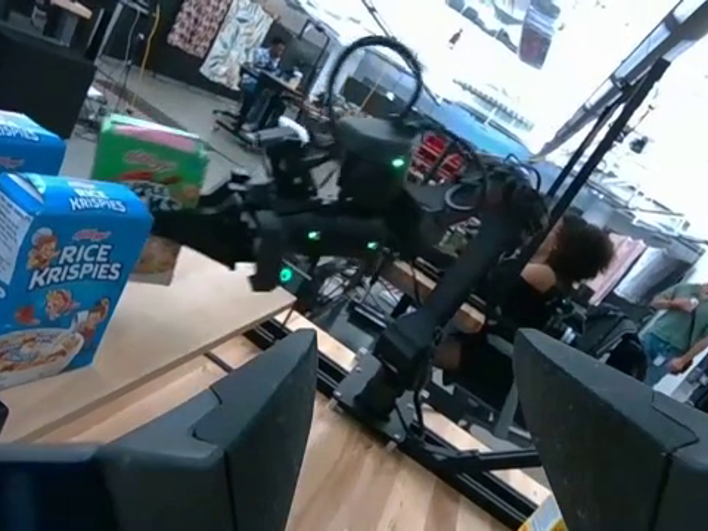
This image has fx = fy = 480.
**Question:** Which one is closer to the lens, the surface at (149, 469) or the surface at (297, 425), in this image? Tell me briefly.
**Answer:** Closer: the surface at (149, 469)

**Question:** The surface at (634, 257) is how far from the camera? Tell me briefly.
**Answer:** Roughly 4.687 metres from the viewpoint.

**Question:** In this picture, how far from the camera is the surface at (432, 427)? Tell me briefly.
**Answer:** 0.810 metres.

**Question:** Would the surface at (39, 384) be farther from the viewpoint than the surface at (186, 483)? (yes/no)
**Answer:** yes

